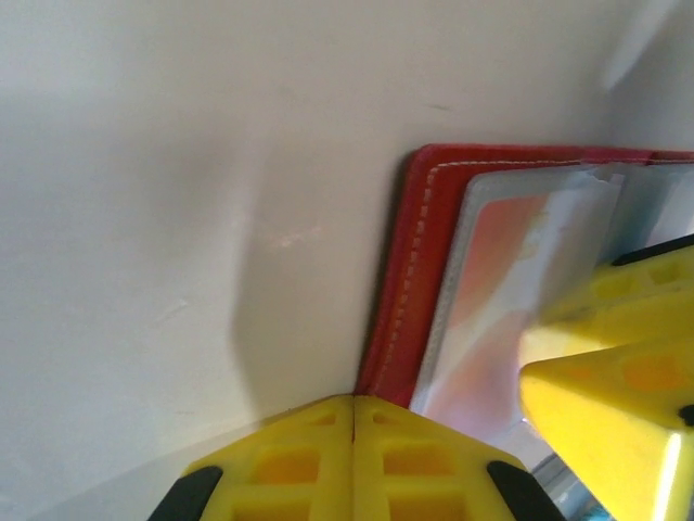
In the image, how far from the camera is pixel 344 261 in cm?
7.4

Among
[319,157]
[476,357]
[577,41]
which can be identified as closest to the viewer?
[319,157]

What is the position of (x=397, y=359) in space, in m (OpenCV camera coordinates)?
(0.010, 0.021, 0.089)

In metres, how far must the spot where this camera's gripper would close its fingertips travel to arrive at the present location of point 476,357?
0.04

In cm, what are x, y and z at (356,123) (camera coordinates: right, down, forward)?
(0.1, -2.0, 6.4)

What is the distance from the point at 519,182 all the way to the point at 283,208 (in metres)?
0.05

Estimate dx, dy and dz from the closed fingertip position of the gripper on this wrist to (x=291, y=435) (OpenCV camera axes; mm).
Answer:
(-11, -5, -20)

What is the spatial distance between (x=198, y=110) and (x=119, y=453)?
5.1 centimetres

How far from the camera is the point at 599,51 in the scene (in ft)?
0.31

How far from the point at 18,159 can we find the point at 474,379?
108 mm

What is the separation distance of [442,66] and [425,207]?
23 millimetres

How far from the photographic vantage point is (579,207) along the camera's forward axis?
4.40 inches

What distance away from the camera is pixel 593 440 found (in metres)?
0.09

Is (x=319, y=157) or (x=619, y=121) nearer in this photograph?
(x=319, y=157)

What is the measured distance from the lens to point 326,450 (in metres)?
0.07

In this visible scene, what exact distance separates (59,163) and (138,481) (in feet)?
0.17

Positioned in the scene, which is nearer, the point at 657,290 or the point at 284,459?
the point at 284,459

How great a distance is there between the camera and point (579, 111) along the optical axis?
10.0 centimetres

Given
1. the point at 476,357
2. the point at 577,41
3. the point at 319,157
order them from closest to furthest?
the point at 319,157 < the point at 577,41 < the point at 476,357

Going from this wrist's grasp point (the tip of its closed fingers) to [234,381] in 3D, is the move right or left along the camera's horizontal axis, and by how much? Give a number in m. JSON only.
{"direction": "left", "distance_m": 0.020}

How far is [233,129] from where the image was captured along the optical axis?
2.10 inches

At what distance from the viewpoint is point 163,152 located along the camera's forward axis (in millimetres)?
50

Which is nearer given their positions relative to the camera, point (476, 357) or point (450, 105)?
point (450, 105)

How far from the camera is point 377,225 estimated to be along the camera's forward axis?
0.248 feet

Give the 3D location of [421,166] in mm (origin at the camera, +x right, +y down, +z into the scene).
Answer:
(12, -16, 71)

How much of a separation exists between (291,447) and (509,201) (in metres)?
0.06

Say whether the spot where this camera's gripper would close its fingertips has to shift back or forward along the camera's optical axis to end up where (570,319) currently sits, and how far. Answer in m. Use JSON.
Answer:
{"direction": "forward", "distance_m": 0.022}
